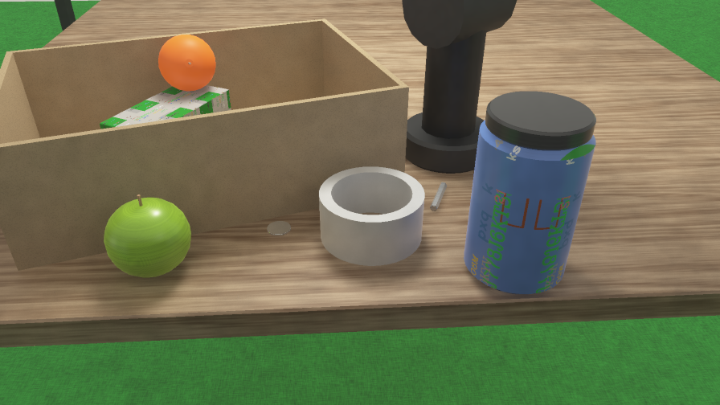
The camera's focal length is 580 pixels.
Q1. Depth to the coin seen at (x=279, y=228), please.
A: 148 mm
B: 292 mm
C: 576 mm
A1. C

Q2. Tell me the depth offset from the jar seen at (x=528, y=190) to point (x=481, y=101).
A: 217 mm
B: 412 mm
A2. B

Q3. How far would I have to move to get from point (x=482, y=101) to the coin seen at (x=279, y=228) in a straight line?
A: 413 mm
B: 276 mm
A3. A

